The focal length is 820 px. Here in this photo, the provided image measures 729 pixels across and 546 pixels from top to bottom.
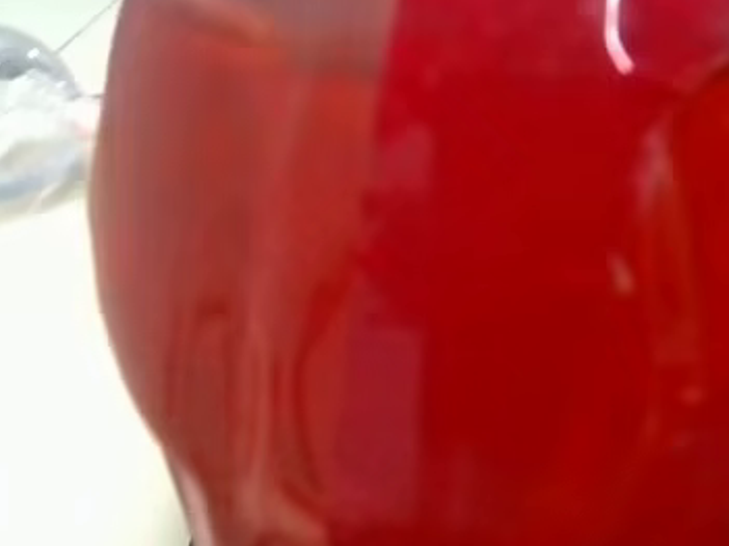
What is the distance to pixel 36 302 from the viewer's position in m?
0.278

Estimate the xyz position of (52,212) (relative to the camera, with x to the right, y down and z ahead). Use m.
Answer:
(-0.121, -0.023, 0.323)

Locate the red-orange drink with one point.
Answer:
(574,322)

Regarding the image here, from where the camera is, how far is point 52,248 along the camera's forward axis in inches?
11.93

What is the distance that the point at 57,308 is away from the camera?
273 mm

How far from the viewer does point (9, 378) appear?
24.6cm

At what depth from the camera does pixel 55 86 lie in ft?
0.994

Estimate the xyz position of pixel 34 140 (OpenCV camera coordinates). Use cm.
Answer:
(-11.9, -4.8, 30.1)

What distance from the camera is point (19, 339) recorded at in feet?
0.857

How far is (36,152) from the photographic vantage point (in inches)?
11.98

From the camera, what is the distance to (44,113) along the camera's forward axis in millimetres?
301
